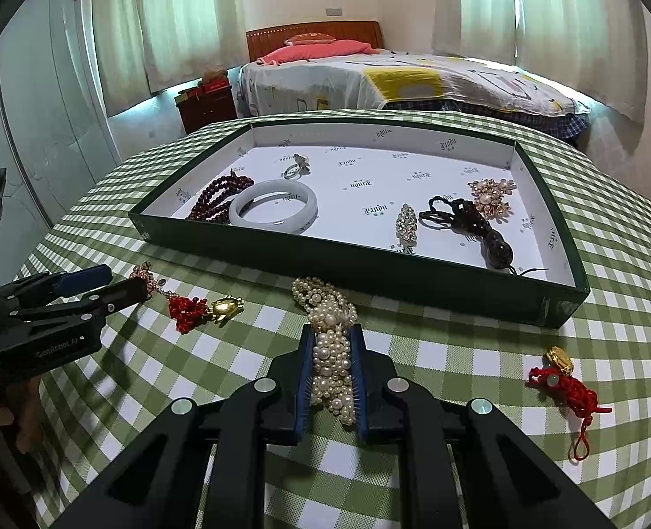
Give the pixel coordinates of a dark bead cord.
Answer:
(473,225)

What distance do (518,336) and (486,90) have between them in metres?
0.815

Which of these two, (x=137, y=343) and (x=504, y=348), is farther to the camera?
(x=137, y=343)

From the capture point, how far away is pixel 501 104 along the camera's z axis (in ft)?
2.010

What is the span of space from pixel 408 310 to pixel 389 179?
13.8 cm

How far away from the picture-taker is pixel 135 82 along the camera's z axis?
1.452m

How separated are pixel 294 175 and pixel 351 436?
0.749ft

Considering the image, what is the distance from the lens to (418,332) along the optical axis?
0.418ft

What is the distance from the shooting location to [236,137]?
304 mm

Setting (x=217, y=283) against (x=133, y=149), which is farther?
(x=133, y=149)

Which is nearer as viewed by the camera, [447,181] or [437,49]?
[447,181]

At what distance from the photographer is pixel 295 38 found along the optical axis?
1684mm

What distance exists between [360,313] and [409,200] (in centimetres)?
11.2

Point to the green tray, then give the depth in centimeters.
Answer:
(363,265), 13.0 centimeters

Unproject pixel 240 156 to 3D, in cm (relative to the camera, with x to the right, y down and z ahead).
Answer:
(-10.9, -13.8, 31.7)

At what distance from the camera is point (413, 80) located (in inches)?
19.93

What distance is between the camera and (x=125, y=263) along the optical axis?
19.9 centimetres

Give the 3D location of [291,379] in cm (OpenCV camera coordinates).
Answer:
(-1.1, 3.6, 7.9)

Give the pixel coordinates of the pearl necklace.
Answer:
(328, 331)

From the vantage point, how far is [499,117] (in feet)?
2.092
